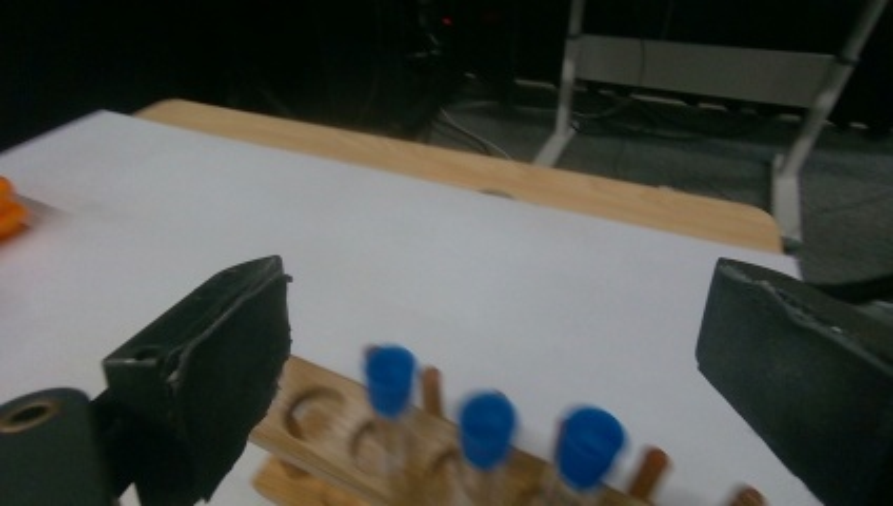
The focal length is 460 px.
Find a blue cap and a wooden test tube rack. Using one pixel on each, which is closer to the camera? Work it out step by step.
Blue cap: at (487, 412), depth ≈ 12.4 cm
Wooden test tube rack: at (314, 426), depth ≈ 16.7 cm
Comparison: 12.4 < 16.7
Closer: blue cap
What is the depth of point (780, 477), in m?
0.23
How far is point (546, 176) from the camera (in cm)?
48.1
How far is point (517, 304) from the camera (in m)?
0.32
